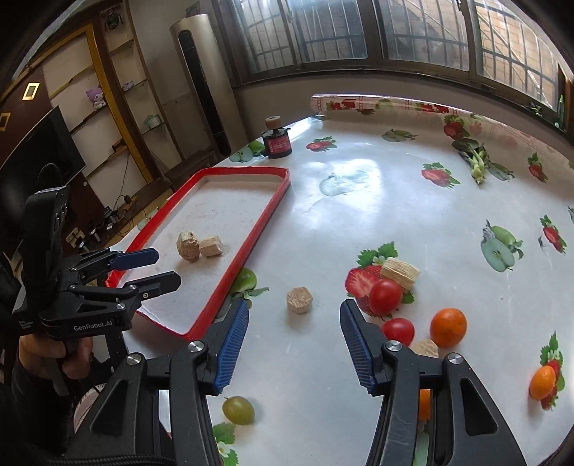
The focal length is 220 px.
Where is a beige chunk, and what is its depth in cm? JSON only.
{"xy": [300, 300], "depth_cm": 20.3}
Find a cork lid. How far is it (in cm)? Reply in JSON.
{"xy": [273, 122], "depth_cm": 40.6}
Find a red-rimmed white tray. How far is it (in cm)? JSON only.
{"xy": [228, 203], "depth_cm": 36.1}
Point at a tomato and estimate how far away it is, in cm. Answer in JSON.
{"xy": [399, 329], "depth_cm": 15.3}
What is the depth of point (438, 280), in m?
0.198
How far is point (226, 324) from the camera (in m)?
0.093
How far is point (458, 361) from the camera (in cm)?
5.8
